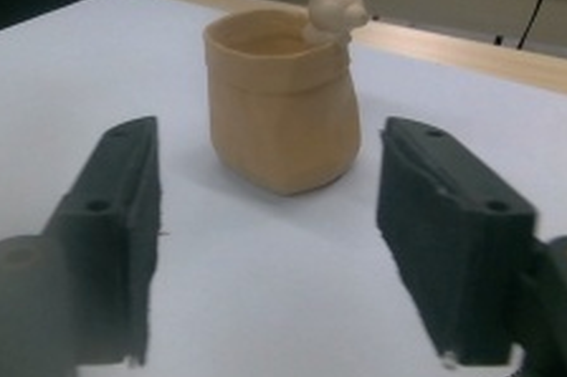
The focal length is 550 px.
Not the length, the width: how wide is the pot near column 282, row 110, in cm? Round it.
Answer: approx. 7 cm
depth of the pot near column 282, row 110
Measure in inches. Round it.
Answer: approx. 11 in
